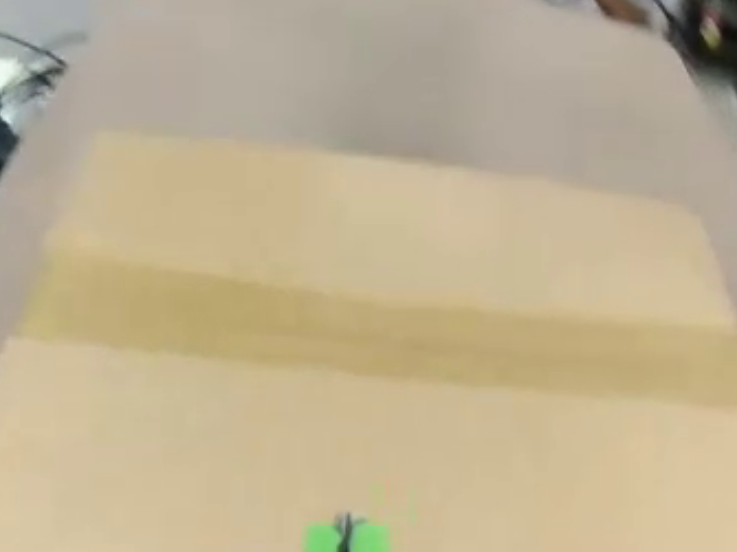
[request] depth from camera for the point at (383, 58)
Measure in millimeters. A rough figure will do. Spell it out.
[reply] six hundred eighty-one millimetres
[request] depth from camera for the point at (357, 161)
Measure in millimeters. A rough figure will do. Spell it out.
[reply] four hundred twenty-six millimetres
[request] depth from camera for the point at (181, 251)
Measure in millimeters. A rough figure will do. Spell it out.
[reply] three hundred fifty-eight millimetres
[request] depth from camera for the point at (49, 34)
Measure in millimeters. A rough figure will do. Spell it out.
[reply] two thousand one hundred seventy-nine millimetres
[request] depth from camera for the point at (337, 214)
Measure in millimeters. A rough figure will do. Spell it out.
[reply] three hundred ninety-two millimetres
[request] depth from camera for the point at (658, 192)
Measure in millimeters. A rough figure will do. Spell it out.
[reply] six hundred eighteen millimetres
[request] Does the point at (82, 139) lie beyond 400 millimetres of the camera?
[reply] yes
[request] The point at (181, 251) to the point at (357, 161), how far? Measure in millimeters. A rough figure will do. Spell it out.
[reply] one hundred seventeen millimetres
